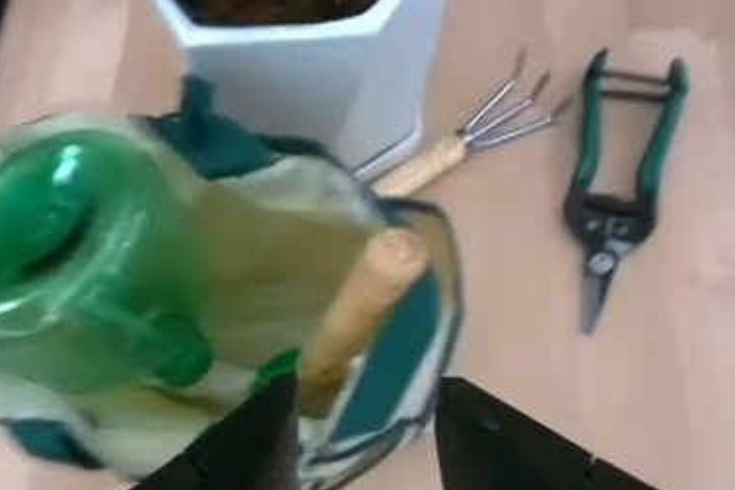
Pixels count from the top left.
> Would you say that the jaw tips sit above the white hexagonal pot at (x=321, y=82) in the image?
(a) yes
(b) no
(b) no
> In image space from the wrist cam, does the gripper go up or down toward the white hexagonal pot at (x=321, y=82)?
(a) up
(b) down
(a) up
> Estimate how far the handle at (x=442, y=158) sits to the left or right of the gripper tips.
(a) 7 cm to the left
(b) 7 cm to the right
(b) 7 cm to the right
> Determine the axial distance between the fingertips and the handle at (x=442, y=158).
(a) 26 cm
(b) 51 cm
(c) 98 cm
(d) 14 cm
(a) 26 cm
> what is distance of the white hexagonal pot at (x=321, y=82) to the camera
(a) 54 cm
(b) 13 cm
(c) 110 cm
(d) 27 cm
(d) 27 cm
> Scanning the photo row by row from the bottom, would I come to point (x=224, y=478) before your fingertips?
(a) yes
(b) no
(a) yes
